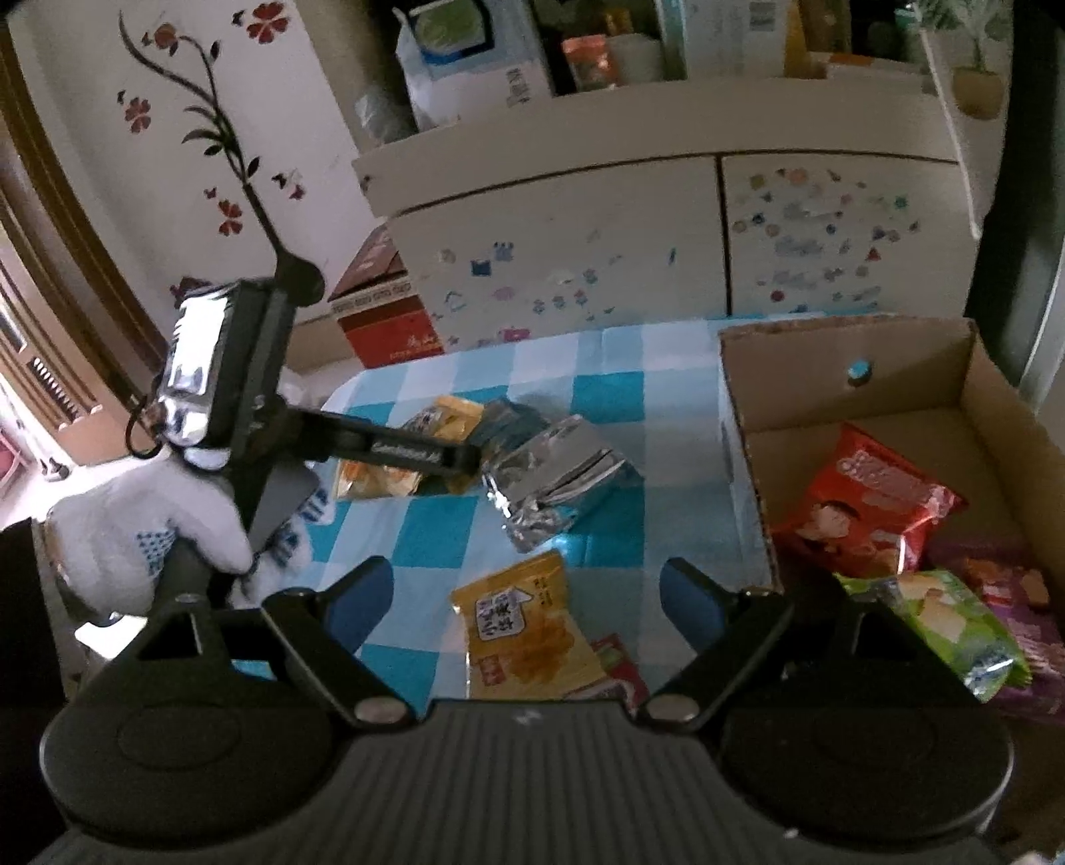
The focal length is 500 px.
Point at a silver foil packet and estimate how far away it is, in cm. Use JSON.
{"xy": [545, 484], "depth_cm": 28.5}
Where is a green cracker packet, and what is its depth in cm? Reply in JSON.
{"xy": [937, 605], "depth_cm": 13.6}
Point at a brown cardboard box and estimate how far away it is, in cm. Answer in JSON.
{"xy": [937, 400], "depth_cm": 25.0}
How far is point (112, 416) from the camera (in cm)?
105.6
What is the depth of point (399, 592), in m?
0.30
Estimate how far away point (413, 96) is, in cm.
27.5
